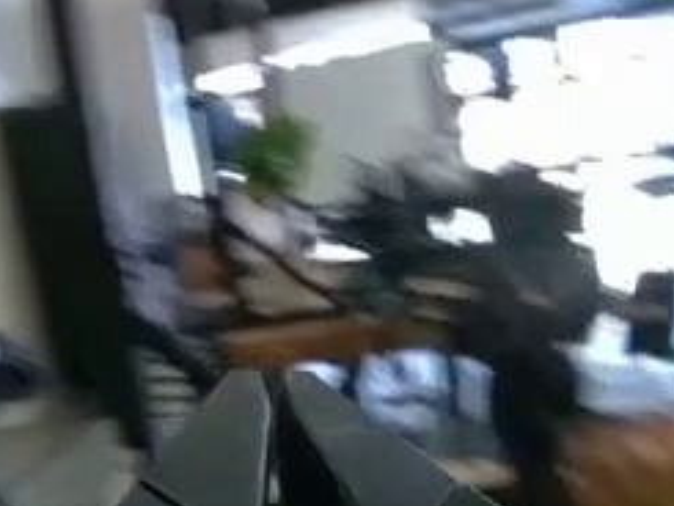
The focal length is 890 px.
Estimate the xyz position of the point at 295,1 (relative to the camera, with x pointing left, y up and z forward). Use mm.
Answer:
(200, 1140, 4119)

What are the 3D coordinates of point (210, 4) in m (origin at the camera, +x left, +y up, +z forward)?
(0.550, 1.065, 3.833)

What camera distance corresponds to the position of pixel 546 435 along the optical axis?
2.572 ft

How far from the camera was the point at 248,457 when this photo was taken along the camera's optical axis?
3.14 inches

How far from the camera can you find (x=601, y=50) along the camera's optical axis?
14.172 feet

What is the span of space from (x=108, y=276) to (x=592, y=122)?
3829 mm

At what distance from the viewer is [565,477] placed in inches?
31.13

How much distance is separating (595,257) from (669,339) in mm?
72

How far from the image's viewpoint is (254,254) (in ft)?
7.871

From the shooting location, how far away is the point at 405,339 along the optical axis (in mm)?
2124

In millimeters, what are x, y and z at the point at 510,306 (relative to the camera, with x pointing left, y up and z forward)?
(-116, -37, 641)

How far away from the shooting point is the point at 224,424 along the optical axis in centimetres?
8.9

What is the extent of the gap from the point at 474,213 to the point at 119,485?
1.477 feet

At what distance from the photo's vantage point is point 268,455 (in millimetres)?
84

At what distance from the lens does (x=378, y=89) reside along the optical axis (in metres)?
3.891

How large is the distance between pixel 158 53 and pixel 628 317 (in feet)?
10.713
